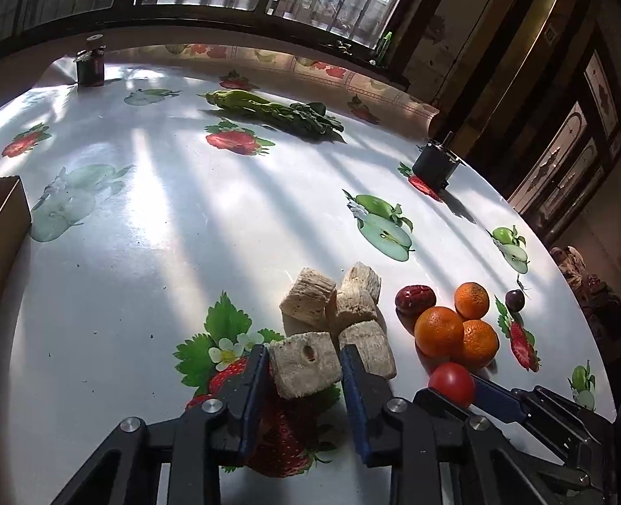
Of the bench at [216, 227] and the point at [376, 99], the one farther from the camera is the point at [376, 99].
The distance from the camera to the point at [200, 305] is 0.135 meters.
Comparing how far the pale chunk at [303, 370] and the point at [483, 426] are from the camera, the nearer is the point at [483, 426].
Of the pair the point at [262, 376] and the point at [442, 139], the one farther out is the point at [442, 139].
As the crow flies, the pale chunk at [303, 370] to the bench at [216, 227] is 0.113 meters.
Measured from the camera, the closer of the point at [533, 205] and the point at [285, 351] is the point at [285, 351].
